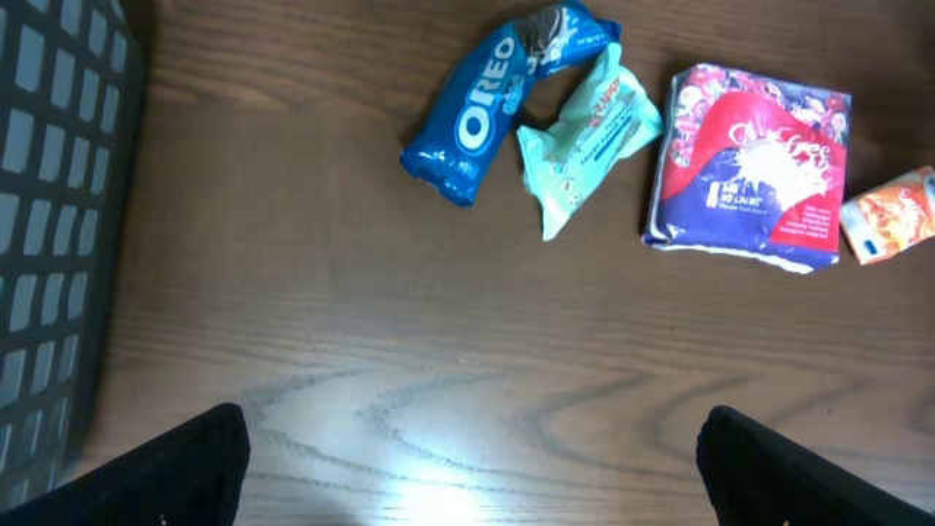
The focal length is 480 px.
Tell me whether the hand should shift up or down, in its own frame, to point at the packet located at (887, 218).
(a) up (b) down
b
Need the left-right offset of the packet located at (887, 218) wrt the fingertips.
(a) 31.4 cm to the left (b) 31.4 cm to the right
b
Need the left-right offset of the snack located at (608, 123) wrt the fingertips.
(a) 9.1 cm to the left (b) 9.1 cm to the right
b
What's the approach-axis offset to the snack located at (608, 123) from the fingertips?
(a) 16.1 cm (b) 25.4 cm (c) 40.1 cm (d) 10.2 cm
b
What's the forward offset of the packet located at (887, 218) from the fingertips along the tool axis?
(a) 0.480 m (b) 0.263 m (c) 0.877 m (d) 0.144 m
b
